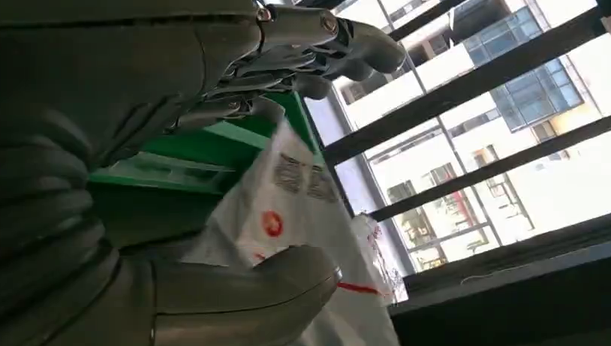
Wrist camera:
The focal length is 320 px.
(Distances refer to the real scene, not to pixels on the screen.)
Judging from the image, how far is the spot at pixel [516, 296] from the spot at pixel [483, 303]? Reply in plain English. -> Best guess: 30 millimetres.
In this picture, how far from the camera is the spot at pixel [429, 321]? Reply in plain English. -> It's about 336 millimetres away.
Give me the depth of the spot at pixel [585, 276]. Reply in plain English. -> It's 274 millimetres away.
The spot at pixel [516, 296] is how far from the camera? Reply in plain English. -> 298 millimetres, roughly.
Next, the distance between the spot at pixel [429, 321] and the spot at pixel [194, 226]. Reply in plain English. -> ~282 millimetres
The spot at pixel [483, 303] is how far from the camera? Reply in plain English. -> Close to 311 millimetres.
